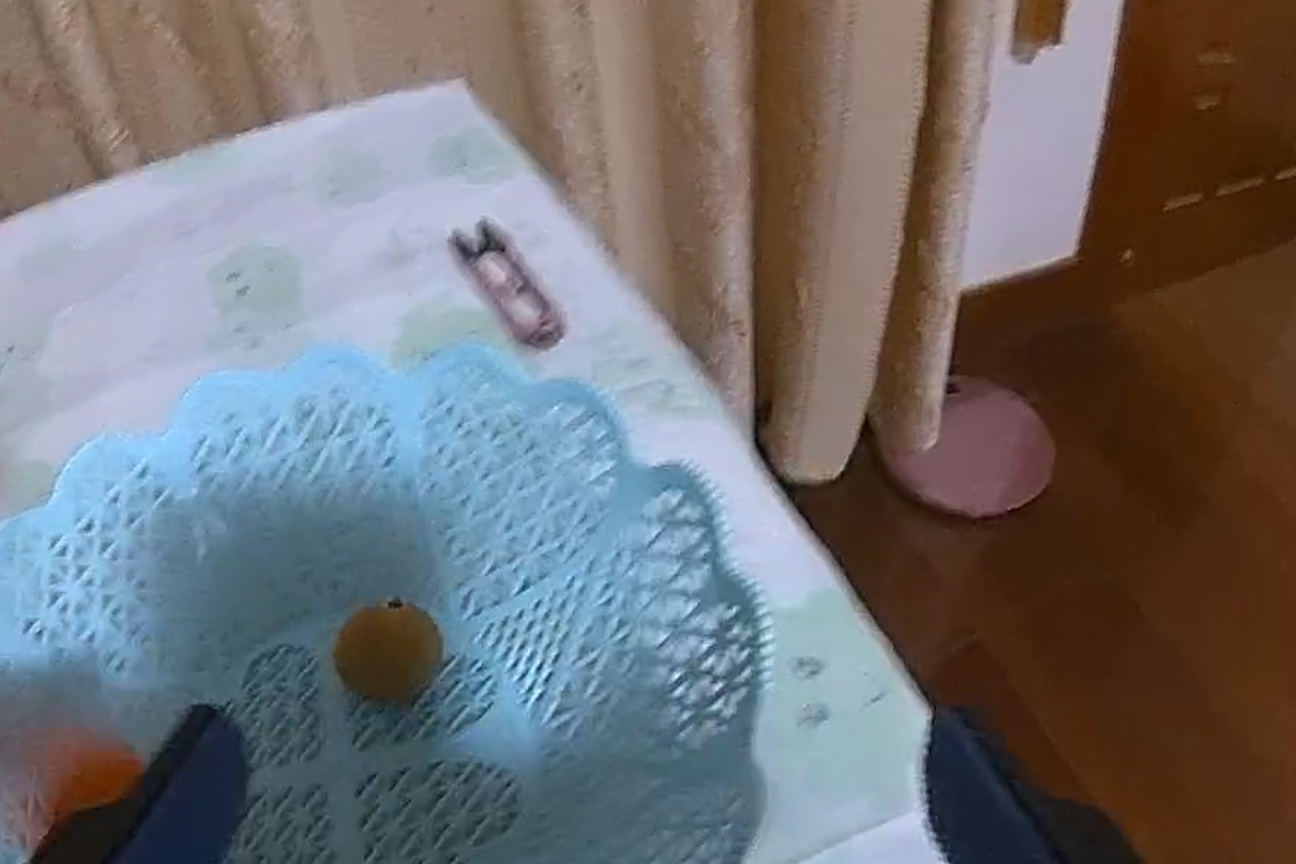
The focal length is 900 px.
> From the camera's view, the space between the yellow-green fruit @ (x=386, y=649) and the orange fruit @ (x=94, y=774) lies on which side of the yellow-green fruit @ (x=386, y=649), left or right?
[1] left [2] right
[1]
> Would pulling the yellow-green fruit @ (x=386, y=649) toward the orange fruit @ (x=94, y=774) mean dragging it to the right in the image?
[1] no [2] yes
[1]
